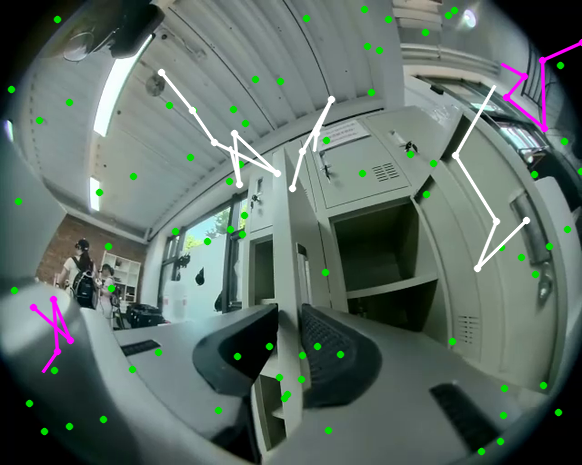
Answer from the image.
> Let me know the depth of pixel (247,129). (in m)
1.35m
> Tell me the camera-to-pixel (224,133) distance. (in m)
1.35m
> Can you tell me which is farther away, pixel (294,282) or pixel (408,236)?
pixel (408,236)
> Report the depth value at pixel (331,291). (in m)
0.32m
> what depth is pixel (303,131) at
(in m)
1.29m
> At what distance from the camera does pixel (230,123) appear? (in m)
1.24m
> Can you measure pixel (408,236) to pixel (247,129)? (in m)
1.84m
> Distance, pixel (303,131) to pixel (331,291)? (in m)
1.62m
